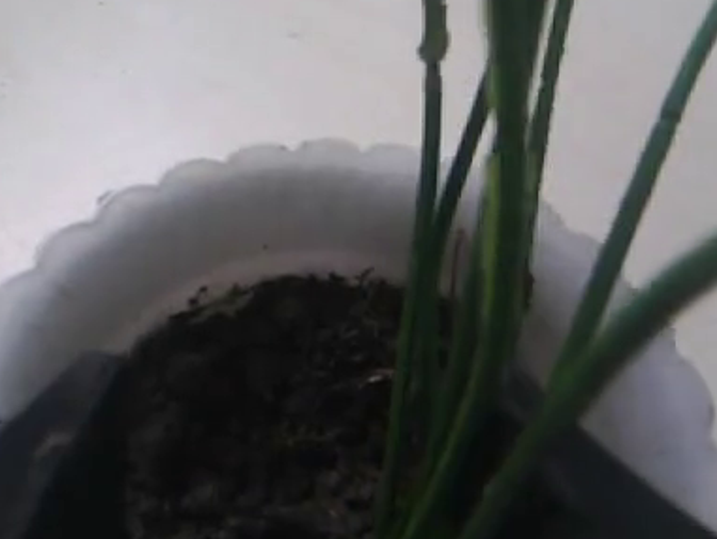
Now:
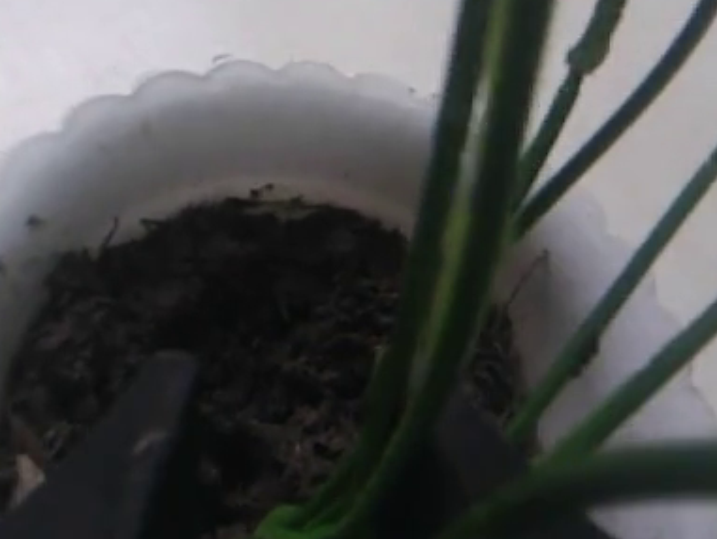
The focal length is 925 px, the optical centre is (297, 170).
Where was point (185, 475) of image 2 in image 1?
on the gripper
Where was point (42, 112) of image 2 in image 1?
hidden
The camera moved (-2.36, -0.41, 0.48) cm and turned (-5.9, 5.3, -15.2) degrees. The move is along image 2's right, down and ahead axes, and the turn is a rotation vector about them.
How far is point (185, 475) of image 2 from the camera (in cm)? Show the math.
Same point in image 1: it moves with the camera, so can't triangulate
Estimated depth ≈ 10.3 cm
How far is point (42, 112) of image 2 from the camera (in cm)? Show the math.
Same point in image 1: hidden, so can't triangulate
Estimated depth ≈ 23.2 cm
